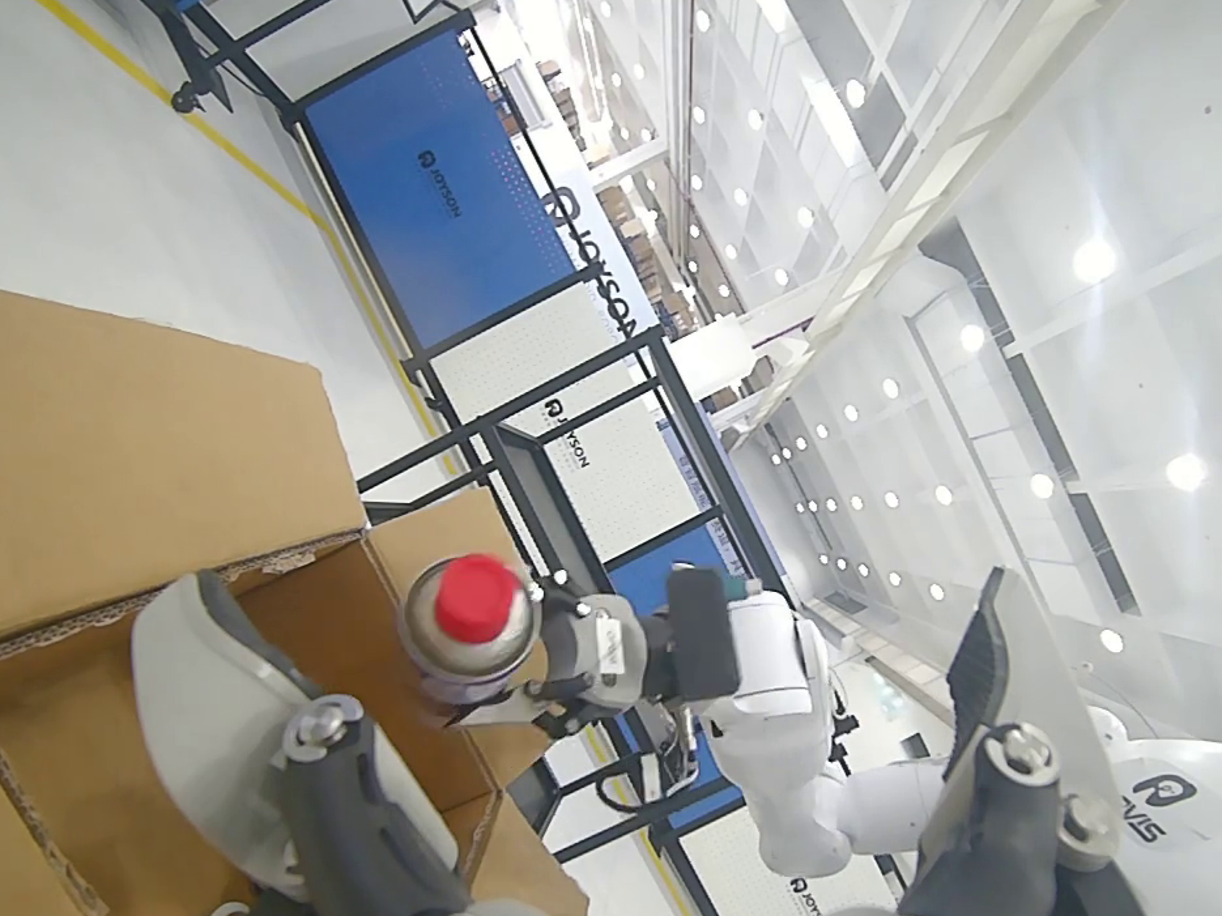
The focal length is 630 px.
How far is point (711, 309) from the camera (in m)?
6.96
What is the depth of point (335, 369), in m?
2.40
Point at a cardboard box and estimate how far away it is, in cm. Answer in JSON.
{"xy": [68, 458], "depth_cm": 21.8}
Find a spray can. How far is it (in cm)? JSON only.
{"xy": [468, 625], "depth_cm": 27.1}
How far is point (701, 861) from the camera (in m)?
3.26
